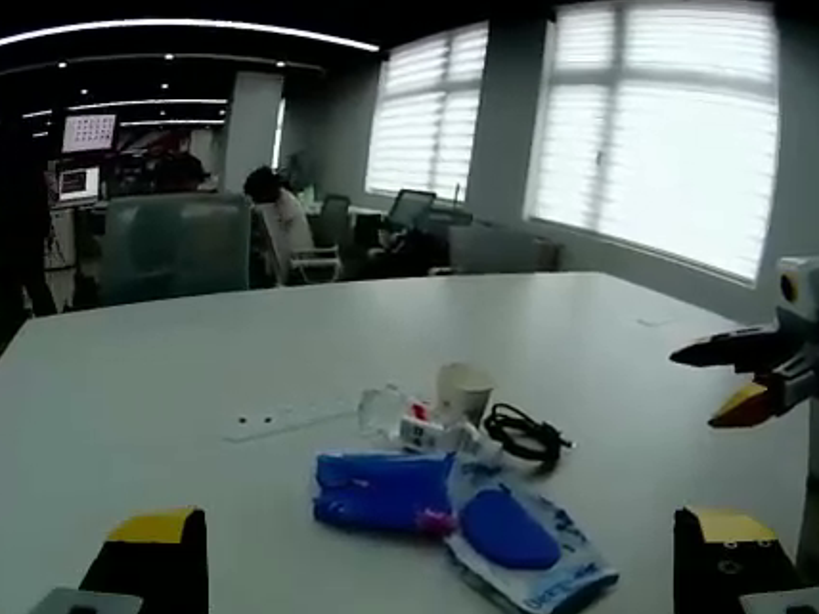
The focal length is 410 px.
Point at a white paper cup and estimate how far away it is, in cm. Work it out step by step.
Position in the image: (462, 402)
Opposite edges: (439, 394), (490, 394)
Size in pixels = 490 − 439 = 51 px
Physical size ≈ 6.7 cm
Depth = focal length × physical size ÷ size in pixels = 410 × 6.7 ÷ 51 = 53.9 cm
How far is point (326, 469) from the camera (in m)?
0.375
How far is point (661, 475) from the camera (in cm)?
42.8
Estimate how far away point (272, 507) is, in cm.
33.4
